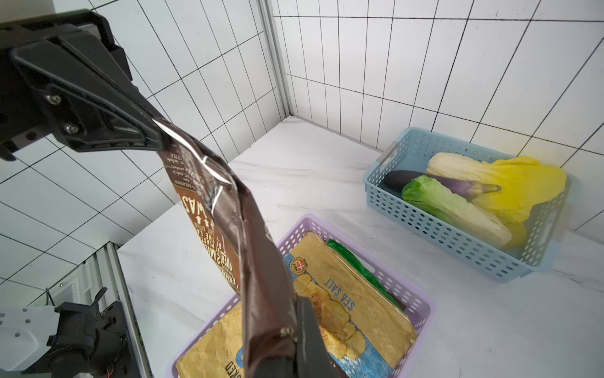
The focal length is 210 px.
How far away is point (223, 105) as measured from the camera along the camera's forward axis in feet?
2.287

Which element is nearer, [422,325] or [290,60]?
[422,325]

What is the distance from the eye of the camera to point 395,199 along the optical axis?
1.403 ft

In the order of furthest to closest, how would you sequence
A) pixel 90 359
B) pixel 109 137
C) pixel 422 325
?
pixel 90 359 → pixel 422 325 → pixel 109 137

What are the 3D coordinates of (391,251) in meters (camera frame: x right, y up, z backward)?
(0.205, -0.121, -0.440)

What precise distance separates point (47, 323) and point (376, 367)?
489 mm

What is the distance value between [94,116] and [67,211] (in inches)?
23.68

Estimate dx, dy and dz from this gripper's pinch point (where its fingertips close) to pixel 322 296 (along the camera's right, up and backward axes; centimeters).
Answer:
(4.5, -10.6, -23.5)

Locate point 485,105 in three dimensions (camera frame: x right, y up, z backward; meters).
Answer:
(0.378, 0.155, -0.416)

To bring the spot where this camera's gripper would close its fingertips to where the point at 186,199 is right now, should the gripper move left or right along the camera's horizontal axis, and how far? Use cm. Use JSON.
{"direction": "left", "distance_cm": 7.2}

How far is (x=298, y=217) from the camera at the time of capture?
0.538 metres

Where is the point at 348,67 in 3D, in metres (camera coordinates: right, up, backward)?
(0.153, 0.315, -0.585)

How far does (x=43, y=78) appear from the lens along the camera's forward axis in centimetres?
11.2

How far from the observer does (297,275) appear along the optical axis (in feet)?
1.170

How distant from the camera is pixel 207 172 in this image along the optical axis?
11.1 cm

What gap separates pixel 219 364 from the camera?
0.303 m

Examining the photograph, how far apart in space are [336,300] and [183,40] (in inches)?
26.33

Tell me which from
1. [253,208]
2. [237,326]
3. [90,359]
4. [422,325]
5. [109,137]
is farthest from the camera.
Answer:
[90,359]

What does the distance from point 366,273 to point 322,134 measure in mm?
473

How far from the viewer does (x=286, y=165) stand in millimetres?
668

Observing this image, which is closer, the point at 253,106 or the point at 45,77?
the point at 45,77

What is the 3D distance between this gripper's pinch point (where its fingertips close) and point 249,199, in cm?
5.1

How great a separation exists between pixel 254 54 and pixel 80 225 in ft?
2.243

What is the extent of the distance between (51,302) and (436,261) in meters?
0.908

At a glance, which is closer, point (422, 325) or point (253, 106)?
point (422, 325)

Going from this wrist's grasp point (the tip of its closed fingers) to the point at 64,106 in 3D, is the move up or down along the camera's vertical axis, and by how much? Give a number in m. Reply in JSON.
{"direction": "up", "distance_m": 0.097}

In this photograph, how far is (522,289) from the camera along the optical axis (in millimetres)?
356
